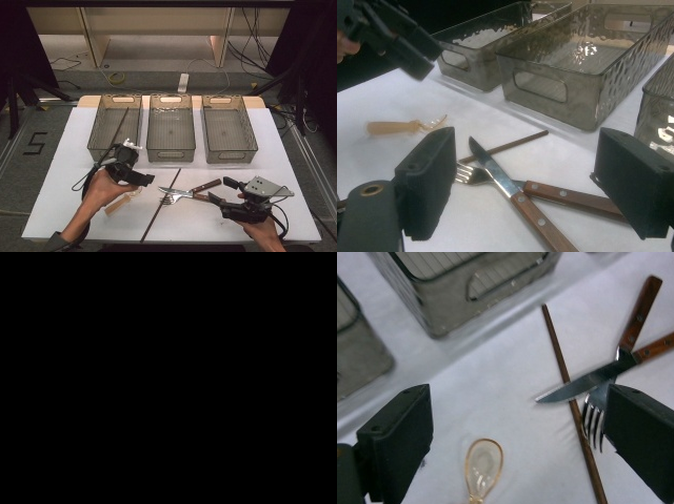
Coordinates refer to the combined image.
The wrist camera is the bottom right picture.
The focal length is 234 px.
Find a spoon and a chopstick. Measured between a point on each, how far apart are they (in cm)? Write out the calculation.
Spoon: at (484, 466), depth ≈ 18.0 cm
Chopstick: at (573, 402), depth ≈ 20.2 cm
Difference across the image ≈ 8.9 cm
Depth difference = 20.2 - 18.0 = 2.2 cm
Total distance = √(difference across the image² + depth difference²) = √(8.9² + 2.2²) = 9.2 cm
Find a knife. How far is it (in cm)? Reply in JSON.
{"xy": [589, 383], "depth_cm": 20.3}
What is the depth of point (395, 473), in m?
0.068
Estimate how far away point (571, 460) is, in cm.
19.0
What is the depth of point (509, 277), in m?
0.191
